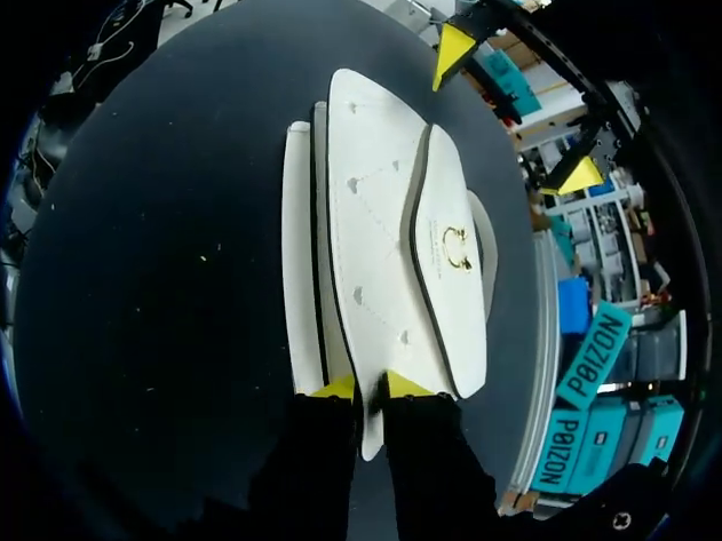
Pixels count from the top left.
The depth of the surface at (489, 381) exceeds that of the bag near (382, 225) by 13cm.
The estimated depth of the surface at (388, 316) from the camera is 11cm.
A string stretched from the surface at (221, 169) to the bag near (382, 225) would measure 10cm.
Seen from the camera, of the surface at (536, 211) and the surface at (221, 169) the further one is the surface at (536, 211).
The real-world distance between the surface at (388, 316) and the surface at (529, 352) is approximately 39cm.
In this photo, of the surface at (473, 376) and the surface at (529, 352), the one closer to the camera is the surface at (473, 376).
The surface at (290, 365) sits 12cm from the camera.
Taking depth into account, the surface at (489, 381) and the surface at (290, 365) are 24cm apart.
